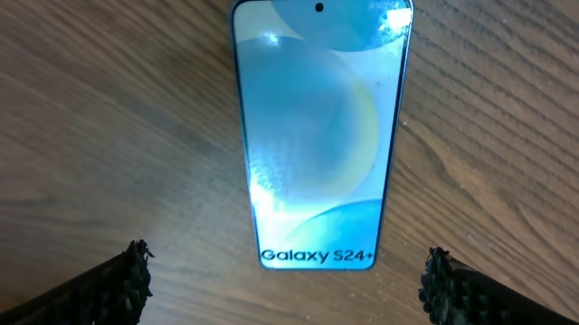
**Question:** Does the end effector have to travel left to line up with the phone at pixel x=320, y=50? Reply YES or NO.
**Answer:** NO

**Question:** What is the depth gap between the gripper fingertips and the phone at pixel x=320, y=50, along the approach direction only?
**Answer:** ~0.065 m

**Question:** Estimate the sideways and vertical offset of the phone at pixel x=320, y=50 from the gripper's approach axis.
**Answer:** right 0.014 m / up 0.060 m

